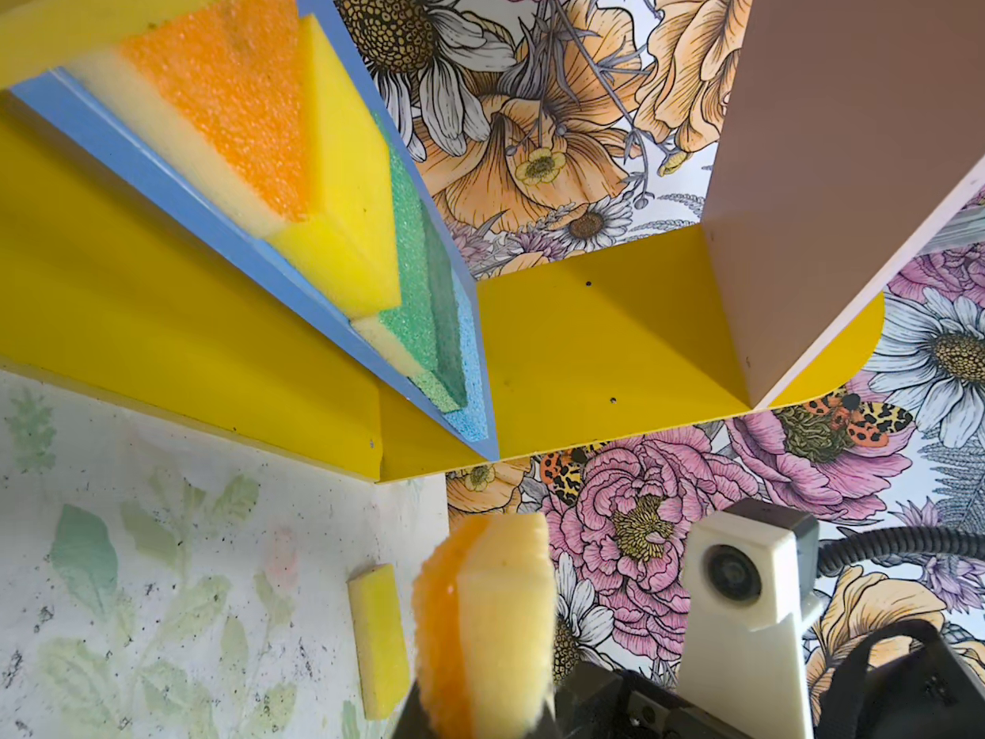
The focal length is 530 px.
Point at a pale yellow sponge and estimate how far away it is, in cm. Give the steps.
Pixel: (483, 630)
Edge pixels: (421, 701), (546, 696)
Span in pixels = √((546 − 421)² + (701 − 696)²) = 125 px
Physical span ≈ 1.8 cm
Depth = focal length × physical span / span in pixels = 530 × 1.8 / 125 = 7.6 cm
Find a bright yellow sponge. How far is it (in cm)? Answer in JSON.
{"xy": [340, 243], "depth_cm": 19.2}
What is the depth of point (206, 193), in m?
0.155
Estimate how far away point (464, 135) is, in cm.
64.6
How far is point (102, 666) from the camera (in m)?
0.251
